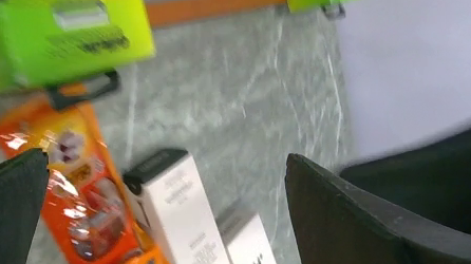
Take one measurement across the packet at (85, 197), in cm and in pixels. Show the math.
Physical size ≈ 14.1 cm
Edge pixels: (30, 100), (122, 262)
Size in pixels = √((122 - 30)² + (262 - 100)²) = 186 px
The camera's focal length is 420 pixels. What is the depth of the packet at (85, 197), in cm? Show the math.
Depth = focal length × physical size / size in pixels = 420 × 14.1 / 186 = 31.8 cm
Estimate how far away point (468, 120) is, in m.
0.587
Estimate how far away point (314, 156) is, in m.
0.571
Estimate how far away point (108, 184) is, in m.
0.313
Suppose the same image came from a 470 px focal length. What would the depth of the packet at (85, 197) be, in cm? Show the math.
Depth = focal length × physical size / size in pixels = 470 × 14.1 / 186 = 35.6 cm
